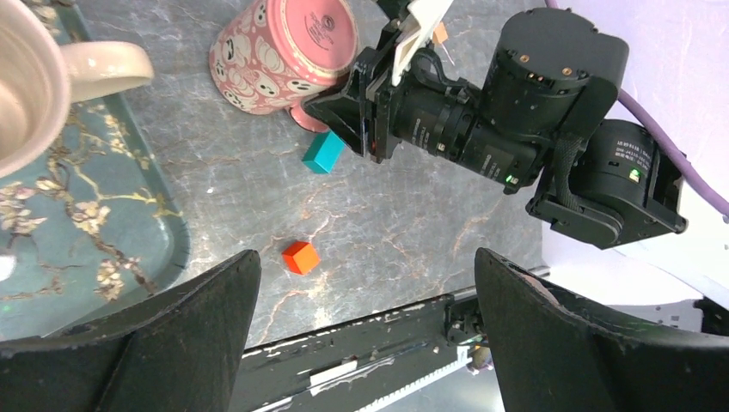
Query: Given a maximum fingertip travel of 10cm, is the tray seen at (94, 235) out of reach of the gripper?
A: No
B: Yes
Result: B: Yes
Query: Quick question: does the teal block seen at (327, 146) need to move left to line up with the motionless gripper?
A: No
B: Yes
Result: A: No
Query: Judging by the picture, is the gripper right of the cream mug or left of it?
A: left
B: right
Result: B: right
